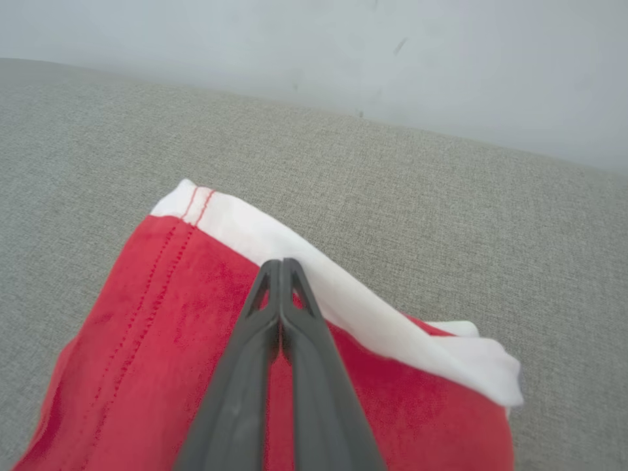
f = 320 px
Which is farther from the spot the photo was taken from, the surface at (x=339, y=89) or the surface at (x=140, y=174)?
the surface at (x=339, y=89)
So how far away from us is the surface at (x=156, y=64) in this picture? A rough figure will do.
18 inches
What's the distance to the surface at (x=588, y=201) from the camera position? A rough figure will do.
8 inches
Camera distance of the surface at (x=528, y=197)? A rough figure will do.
8 inches
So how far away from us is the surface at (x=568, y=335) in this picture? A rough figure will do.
6 inches
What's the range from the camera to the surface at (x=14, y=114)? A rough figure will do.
11 inches
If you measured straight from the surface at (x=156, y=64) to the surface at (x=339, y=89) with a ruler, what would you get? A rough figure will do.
11 inches
